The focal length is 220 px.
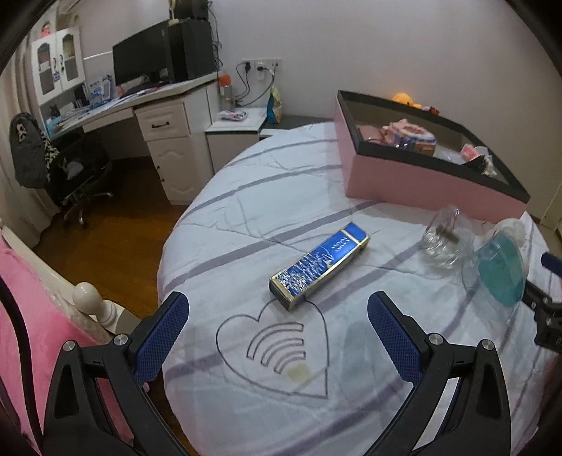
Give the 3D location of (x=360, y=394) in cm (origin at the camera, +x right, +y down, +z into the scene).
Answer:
(4.3, 8.4, 8.1)

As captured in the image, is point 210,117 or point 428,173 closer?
point 428,173

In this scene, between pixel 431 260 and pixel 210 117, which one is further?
pixel 210 117

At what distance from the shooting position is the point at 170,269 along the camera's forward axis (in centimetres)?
13.8

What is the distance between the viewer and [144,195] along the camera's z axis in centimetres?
131.6

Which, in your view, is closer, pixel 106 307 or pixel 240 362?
pixel 240 362

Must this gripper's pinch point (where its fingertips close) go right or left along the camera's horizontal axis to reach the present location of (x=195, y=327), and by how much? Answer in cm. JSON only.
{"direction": "left", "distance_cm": 4.6}

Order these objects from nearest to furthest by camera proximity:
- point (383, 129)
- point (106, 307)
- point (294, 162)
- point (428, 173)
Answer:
point (428, 173) → point (383, 129) → point (294, 162) → point (106, 307)

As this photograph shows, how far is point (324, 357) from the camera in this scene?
0.321 ft

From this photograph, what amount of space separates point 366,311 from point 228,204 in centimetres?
13.4

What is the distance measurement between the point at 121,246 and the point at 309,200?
125.0 centimetres

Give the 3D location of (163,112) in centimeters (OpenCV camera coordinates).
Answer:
(-51.0, -53.7, 77.5)

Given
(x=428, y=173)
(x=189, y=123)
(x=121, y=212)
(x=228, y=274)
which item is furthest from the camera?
(x=121, y=212)

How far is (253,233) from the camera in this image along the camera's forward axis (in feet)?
0.513

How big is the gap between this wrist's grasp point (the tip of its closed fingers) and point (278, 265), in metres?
0.015

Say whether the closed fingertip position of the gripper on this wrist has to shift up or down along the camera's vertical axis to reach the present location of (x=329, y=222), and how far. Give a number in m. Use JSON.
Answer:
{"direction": "up", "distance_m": 0.041}

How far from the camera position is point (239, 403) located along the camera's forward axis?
8.1cm

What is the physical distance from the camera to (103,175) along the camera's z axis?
117.5 centimetres

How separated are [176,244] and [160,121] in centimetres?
95.7

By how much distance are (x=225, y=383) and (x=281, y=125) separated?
3.886 ft

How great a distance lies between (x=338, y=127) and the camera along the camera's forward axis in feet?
0.849

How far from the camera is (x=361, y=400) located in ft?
0.258

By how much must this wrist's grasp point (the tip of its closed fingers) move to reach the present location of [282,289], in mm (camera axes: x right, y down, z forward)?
(3, -3, -18)

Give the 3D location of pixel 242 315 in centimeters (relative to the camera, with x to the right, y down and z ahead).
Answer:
(-1.9, 4.7, 11.5)

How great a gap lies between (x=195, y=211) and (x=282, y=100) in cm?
125.5

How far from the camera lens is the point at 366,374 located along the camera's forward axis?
89 millimetres

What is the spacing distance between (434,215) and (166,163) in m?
1.160
